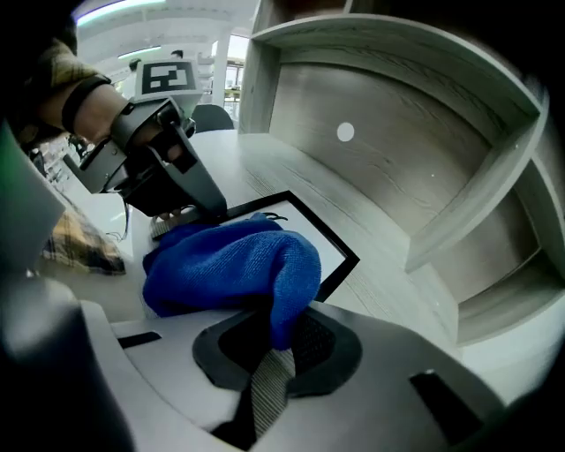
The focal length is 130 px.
whats closer to the camera the cloth seen at x=234, y=264 or the surface at x=268, y=202
Answer:
The cloth seen at x=234, y=264
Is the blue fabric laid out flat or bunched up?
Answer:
Bunched up
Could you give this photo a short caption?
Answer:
Grippers handle a blue cloth over a black-framed white board on a pale wooden desk.
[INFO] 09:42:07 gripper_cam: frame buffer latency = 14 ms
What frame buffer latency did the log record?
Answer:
14 ms
what is distance between the cloth seen at x=234, y=264 and the surface at x=366, y=151
Answer:
About 368 mm
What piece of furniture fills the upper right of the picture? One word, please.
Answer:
Shelf
